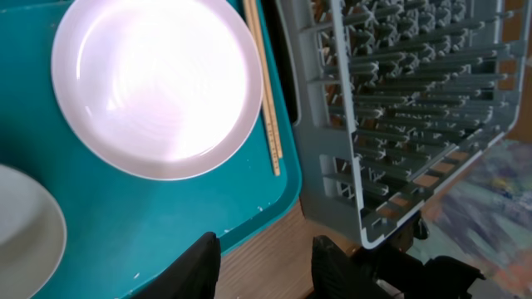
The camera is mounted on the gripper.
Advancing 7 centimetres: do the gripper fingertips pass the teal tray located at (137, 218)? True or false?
False
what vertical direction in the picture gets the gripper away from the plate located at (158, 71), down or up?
Down
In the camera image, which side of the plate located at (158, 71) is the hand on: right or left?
Right
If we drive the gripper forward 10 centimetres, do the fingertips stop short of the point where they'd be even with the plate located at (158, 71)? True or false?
True
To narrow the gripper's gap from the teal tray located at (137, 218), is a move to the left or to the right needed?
Left
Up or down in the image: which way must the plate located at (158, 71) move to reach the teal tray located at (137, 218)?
Down
